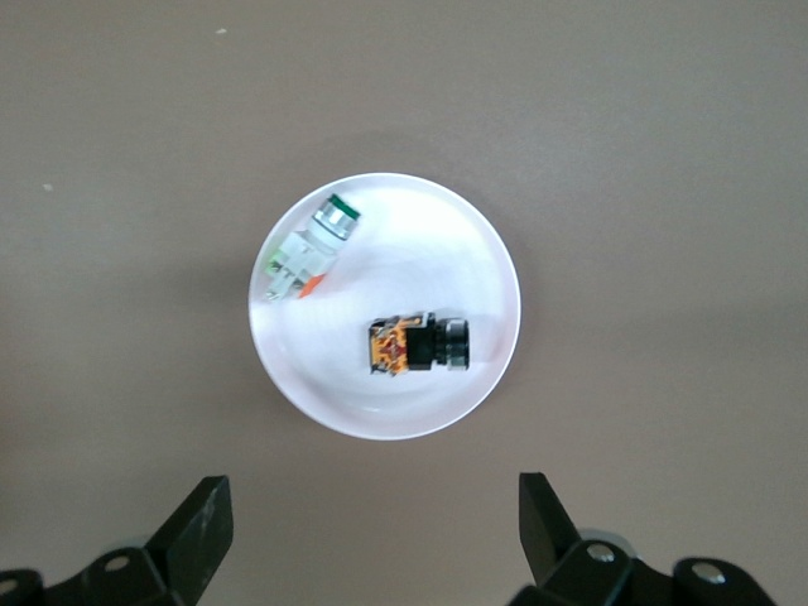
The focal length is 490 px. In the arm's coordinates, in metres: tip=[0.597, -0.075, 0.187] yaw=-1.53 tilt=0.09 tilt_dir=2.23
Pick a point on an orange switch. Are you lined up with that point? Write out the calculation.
Orange switch: pixel (417, 346)
Where the gripper would land: (406, 352)
Gap right in the image ≈ 0.007 m
Gap up in the image ≈ 0.004 m
Image right, in the arm's axes = (cos(yaw), sin(yaw)) = (cos(-1.53), sin(-1.53)) = (0.041, -0.999)
Image up, in the arm's axes = (-sin(yaw), cos(yaw)) = (0.999, 0.041)
Move = gap right · image right + gap up · image up = 0.007 · (0.041, -0.999) + 0.004 · (0.999, 0.041) = (0.004, -0.007) m
Goal = tip + move = (0.597, -0.075) + (0.004, -0.007) = (0.601, -0.082) m
Distance to move = √(0.004² + (-0.007)²) = 0.008 m
Lined up (within 0.02 m)? 0.008 < 0.02, so yes
